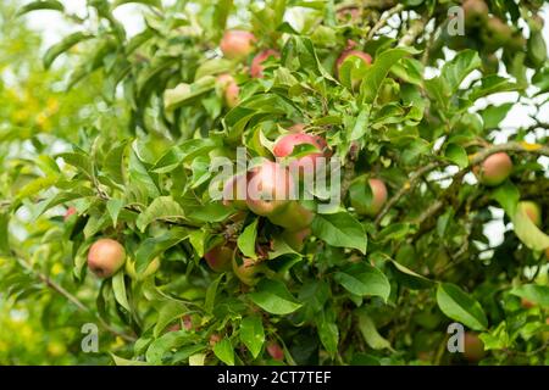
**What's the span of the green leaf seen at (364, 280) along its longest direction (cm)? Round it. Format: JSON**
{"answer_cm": 8}

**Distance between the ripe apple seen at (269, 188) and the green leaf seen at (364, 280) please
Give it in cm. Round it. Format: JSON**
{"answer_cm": 26}

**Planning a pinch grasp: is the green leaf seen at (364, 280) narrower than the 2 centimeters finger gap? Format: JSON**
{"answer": false}

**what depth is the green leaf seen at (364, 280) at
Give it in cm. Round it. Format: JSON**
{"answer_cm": 188}

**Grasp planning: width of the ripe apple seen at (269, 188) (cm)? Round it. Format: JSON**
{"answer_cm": 7}

